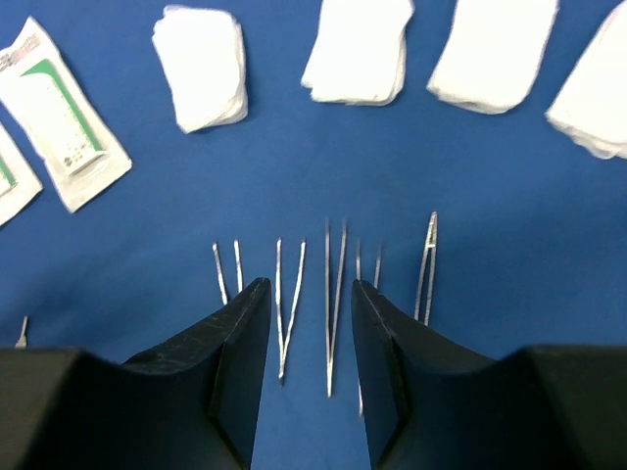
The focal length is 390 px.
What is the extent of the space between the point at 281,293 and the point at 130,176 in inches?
5.29

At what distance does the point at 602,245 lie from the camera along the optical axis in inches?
8.72

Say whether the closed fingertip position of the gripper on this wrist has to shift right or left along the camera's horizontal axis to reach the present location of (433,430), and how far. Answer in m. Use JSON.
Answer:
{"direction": "right", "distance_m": 0.021}

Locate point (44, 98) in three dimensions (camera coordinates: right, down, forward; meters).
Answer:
(-0.193, -0.098, 0.275)

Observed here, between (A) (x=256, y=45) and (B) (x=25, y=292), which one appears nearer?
(A) (x=256, y=45)

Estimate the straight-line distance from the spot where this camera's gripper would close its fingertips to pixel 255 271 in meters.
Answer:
0.115

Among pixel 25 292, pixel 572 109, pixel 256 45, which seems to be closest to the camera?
pixel 572 109

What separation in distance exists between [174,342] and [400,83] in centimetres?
20.2

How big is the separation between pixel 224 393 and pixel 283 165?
193mm

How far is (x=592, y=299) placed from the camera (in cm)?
22.4

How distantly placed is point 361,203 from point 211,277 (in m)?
0.114

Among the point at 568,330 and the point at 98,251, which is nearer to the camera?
the point at 568,330

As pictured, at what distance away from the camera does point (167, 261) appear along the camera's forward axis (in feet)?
0.882

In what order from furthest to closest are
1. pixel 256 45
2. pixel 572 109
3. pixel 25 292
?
pixel 25 292
pixel 256 45
pixel 572 109

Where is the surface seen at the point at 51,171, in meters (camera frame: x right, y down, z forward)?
(-0.189, -0.045, 0.278)

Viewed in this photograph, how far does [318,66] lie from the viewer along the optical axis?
0.232 meters

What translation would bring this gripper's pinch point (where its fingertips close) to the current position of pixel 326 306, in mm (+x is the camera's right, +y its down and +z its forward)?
(13, 29, 100)

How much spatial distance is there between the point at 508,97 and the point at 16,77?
0.334 meters

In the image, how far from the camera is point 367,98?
0.230 meters

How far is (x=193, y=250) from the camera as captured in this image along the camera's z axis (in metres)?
0.265

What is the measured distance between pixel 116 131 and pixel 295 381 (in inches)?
8.40

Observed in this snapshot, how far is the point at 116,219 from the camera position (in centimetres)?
27.3

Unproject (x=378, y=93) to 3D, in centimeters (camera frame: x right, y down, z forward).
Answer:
(4.0, -8.3, 22.8)

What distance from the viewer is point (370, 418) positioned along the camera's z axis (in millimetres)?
105

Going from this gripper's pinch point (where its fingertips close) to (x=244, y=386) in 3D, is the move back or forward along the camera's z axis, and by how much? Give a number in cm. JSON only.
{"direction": "back", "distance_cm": 5.5}

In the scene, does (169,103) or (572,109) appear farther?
(169,103)

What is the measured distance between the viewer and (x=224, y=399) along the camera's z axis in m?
0.074
